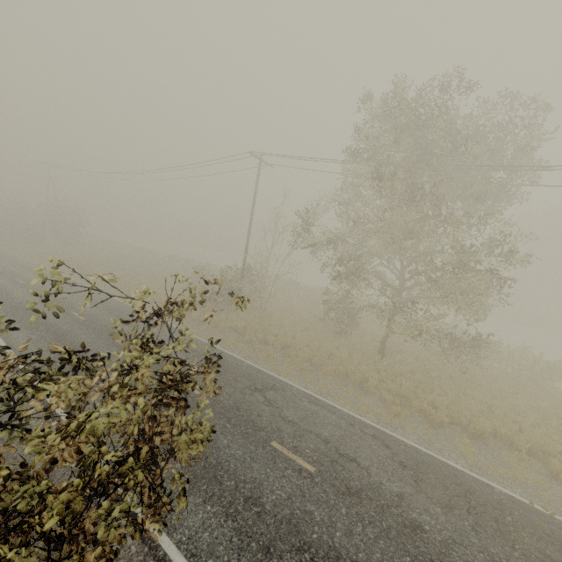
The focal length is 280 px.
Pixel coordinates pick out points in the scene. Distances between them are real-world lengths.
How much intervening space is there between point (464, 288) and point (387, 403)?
5.87 m

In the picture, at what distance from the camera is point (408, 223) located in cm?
1389

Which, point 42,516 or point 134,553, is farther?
point 134,553

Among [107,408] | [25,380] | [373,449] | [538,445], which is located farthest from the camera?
[538,445]

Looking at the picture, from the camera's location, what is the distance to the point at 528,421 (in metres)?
12.5

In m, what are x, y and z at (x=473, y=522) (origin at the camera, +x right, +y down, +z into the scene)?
(4.79, 6.02, 6.99)

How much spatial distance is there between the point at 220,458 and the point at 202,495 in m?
1.13

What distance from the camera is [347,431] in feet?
32.1

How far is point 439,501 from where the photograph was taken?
24.5ft

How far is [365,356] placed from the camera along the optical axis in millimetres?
16875

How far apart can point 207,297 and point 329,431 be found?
46.2 feet

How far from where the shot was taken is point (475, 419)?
11.1 metres

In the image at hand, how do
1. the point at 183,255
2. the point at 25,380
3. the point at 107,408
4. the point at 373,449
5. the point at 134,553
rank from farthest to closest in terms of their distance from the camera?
the point at 183,255, the point at 373,449, the point at 134,553, the point at 25,380, the point at 107,408

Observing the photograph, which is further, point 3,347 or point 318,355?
point 318,355

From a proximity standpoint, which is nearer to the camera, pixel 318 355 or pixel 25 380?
pixel 25 380

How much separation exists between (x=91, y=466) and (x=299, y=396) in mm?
8833

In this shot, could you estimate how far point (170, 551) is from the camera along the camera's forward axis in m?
5.57

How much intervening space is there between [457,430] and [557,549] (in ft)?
14.5

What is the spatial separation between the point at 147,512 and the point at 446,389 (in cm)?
1458
